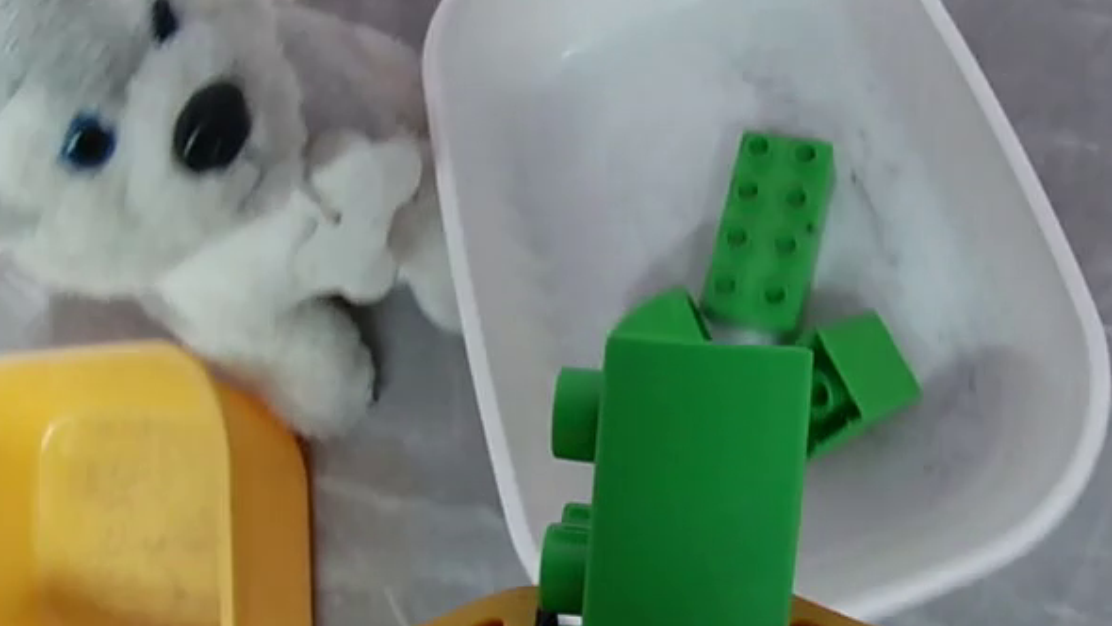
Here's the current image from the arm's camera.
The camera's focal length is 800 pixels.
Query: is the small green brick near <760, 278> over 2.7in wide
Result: No.
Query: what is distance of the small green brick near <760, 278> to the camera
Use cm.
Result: 24.8
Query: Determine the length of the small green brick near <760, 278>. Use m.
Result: 0.064
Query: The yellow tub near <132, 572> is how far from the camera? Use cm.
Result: 29.4
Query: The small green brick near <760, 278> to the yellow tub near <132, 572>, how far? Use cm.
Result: 32.4
